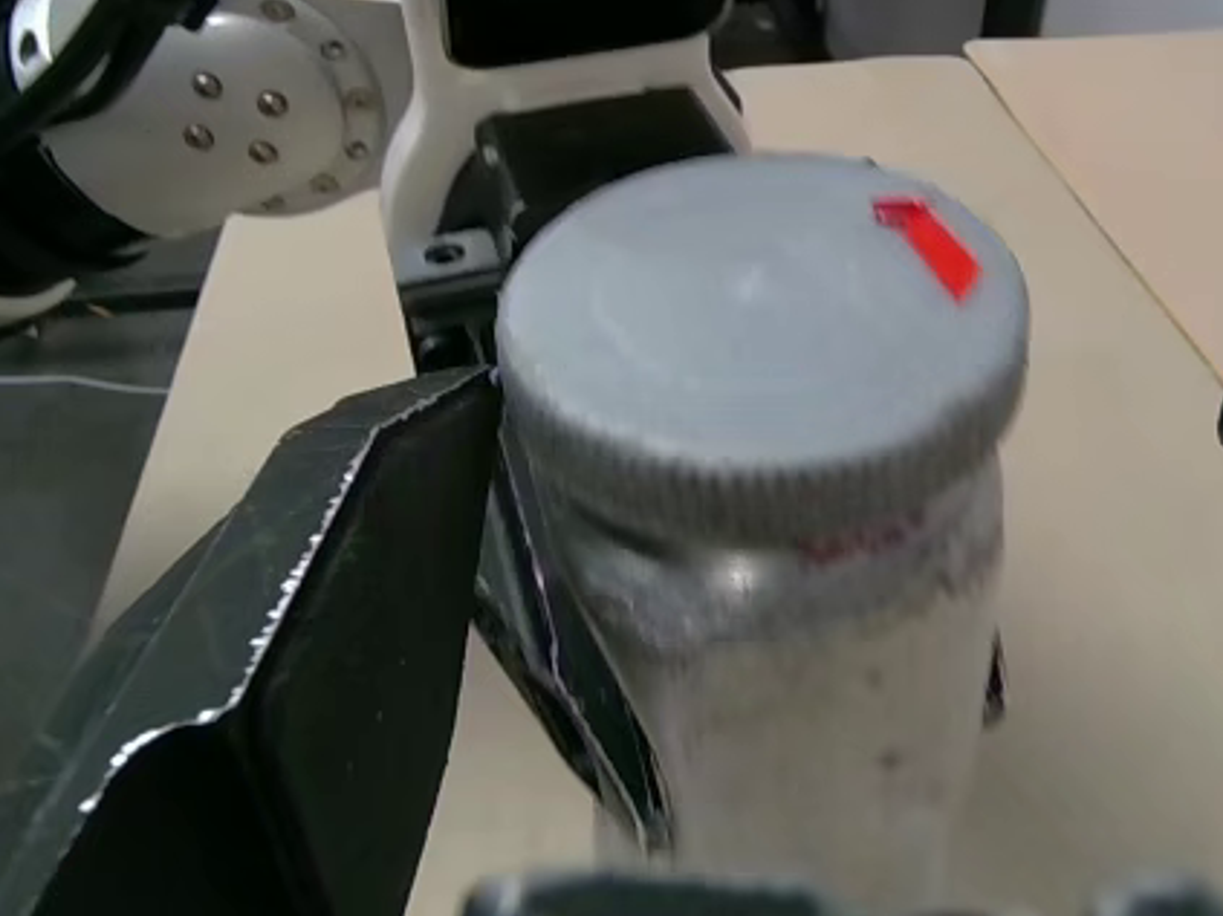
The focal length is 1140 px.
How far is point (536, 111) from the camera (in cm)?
16.7
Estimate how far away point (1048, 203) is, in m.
0.53
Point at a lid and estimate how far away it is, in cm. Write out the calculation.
Position in the image: (744, 353)
Edges: (505, 369), (1027, 326)
Size in the image = sqrt((1027 - 505)**2 + (369 - 326)**2) = 524 px
Real size ~ 4.3 cm
Depth = focal length * real size / size in the image = 1140 * 4.3 / 524 = 9.4 cm
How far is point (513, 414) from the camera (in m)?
0.10
